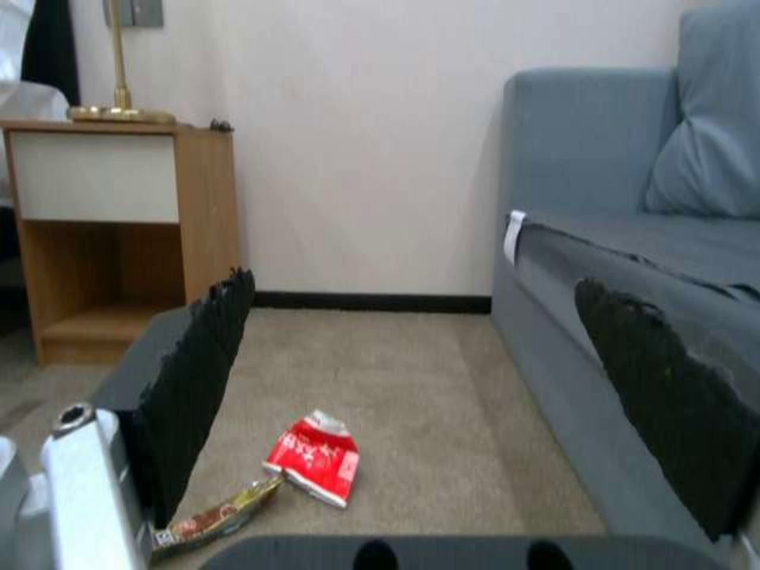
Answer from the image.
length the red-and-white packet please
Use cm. 14.9
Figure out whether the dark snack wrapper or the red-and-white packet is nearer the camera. dark snack wrapper
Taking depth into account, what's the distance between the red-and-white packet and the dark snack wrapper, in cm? 15.8
